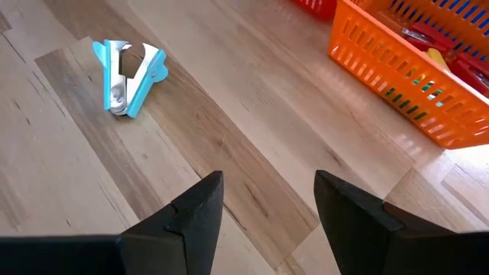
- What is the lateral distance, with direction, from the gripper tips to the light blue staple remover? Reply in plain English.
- To line the gripper up with the light blue staple remover, it needs to move 0.10 meters left.
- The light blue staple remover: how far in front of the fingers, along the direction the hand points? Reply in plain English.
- In the pointing direction, the distance still to close between the jaws and the light blue staple remover is 0.08 meters.
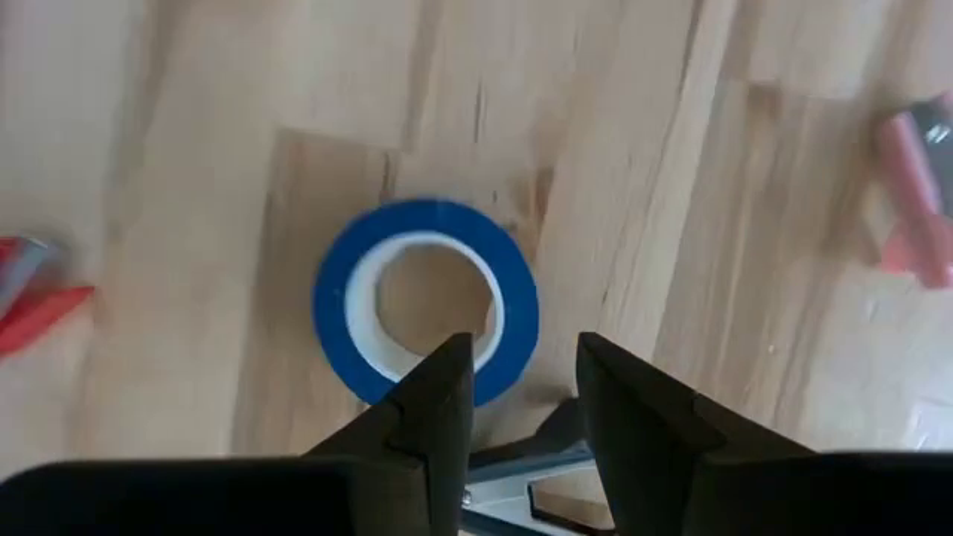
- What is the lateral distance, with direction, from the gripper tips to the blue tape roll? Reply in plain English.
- To line the gripper up with the blue tape roll, it needs to move 0.02 meters left.
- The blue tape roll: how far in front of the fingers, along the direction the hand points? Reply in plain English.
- In the pointing direction, the distance still to close between the jaws and the blue tape roll is 0.03 meters.
